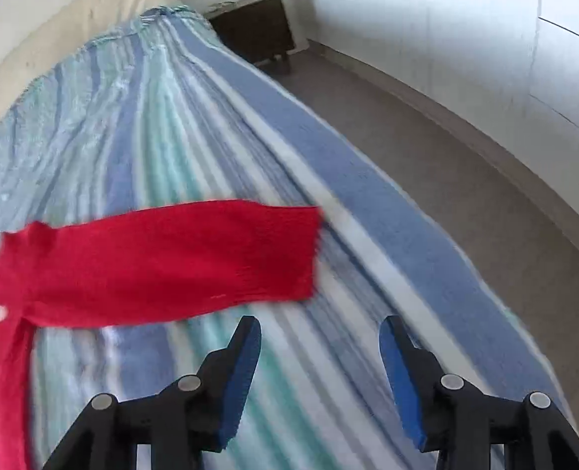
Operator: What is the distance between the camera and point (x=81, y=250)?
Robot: It's roughly 28.4 centimeters from the lens.
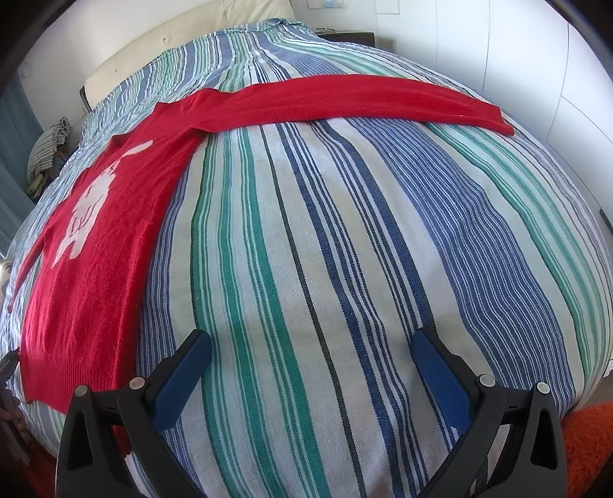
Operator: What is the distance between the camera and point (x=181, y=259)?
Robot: It's roughly 12.8 centimeters from the lens.
